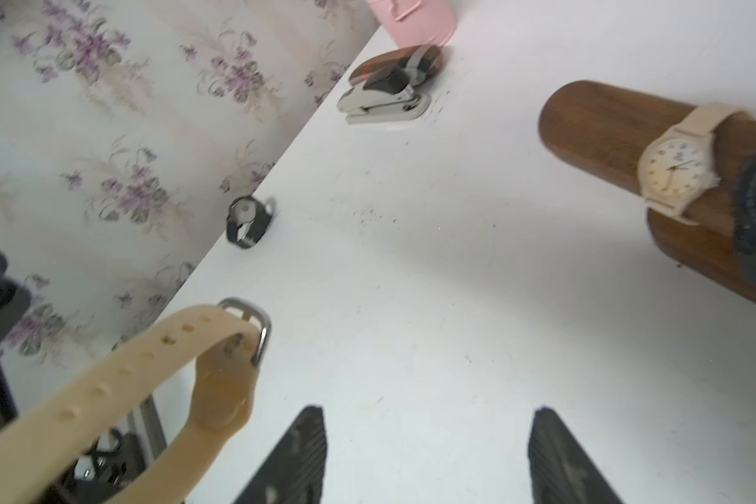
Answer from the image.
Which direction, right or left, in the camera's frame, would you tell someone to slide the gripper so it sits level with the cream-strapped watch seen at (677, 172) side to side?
Right.
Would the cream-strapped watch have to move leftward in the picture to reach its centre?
Yes.
